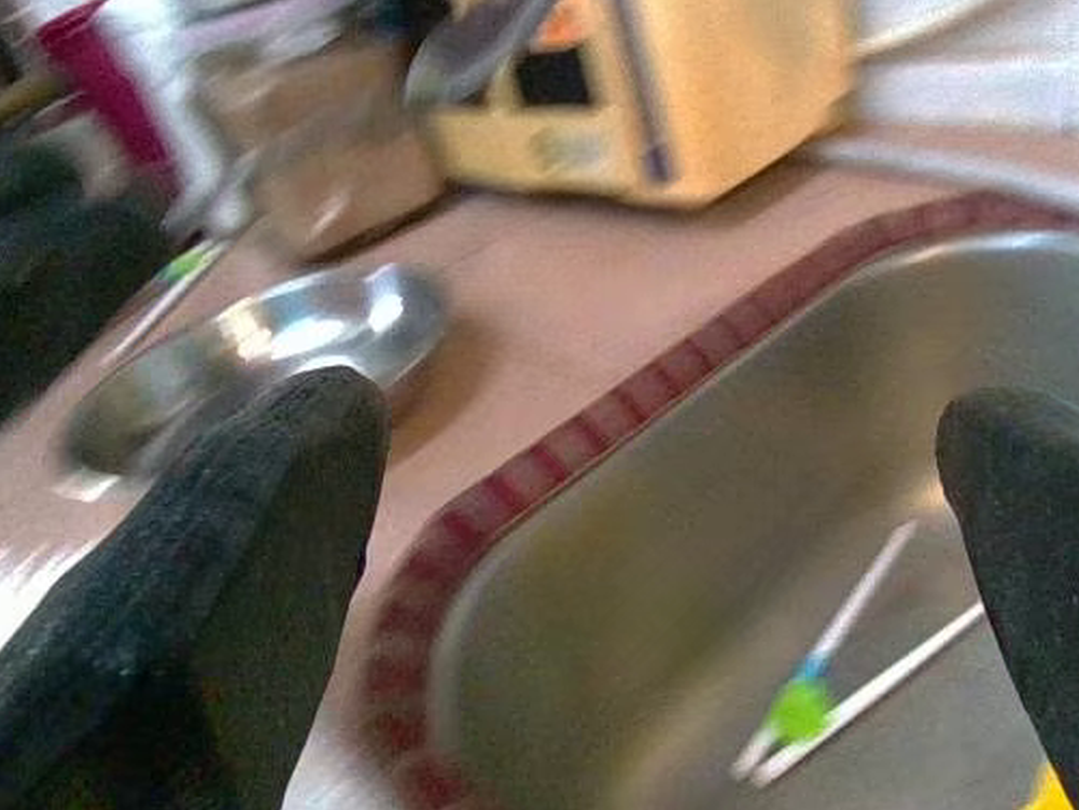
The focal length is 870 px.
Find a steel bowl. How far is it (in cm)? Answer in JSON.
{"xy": [375, 324], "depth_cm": 39.5}
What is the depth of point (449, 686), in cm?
24.5
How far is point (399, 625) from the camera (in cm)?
24.9
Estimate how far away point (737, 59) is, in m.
0.384
